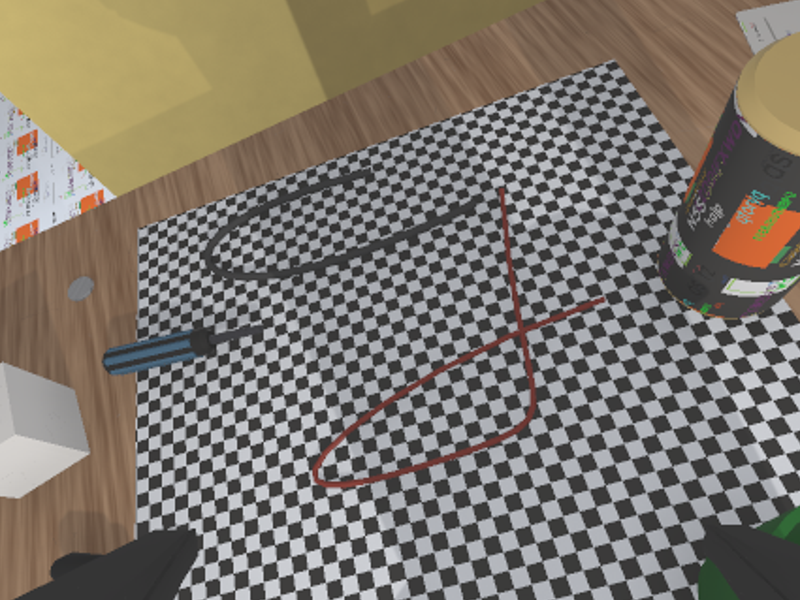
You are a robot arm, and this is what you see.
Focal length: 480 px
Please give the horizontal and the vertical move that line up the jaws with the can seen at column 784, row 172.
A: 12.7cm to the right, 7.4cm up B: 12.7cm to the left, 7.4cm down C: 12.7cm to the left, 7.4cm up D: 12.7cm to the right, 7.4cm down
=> A
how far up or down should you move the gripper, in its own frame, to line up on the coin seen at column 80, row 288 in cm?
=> 0.8cm up
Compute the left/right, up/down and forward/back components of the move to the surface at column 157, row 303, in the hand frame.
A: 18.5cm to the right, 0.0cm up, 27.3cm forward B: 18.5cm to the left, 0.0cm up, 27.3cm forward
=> B
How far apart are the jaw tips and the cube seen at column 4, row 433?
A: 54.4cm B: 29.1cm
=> B
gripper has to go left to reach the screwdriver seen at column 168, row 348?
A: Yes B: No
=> A
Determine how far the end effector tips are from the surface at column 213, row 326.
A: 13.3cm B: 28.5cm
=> B
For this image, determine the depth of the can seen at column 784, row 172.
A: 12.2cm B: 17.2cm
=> B
